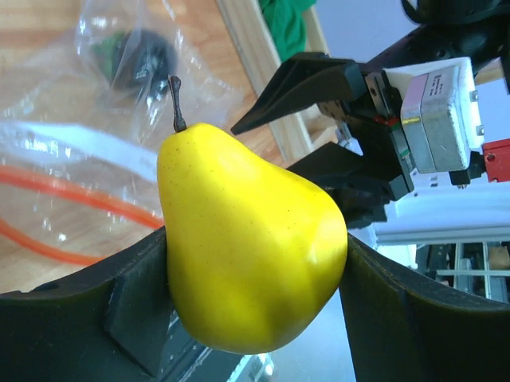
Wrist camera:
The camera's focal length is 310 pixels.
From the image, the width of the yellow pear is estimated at 6.6cm.
